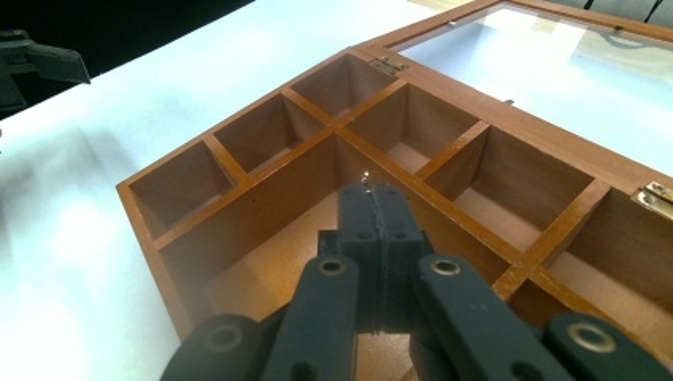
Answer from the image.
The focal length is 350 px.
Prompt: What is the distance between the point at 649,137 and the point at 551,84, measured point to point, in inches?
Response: 3.0 in

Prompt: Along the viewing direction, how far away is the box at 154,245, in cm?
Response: 17.8 cm

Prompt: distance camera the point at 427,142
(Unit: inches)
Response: 9.5 in

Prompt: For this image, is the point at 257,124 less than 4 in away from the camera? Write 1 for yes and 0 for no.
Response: 0

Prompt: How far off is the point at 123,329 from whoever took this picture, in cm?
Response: 20.7 cm

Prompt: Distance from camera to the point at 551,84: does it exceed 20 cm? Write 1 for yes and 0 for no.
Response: 1

